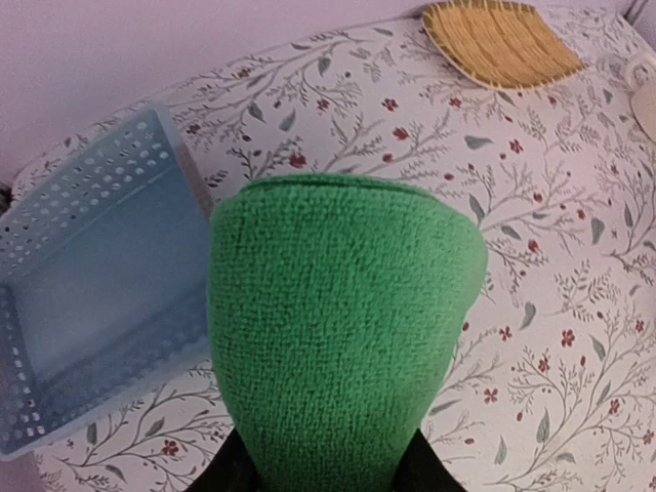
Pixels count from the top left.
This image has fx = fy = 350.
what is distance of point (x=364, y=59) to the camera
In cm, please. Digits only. 36.7
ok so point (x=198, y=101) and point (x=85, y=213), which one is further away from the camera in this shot point (x=198, y=101)
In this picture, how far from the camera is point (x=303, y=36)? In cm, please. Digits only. 38.3
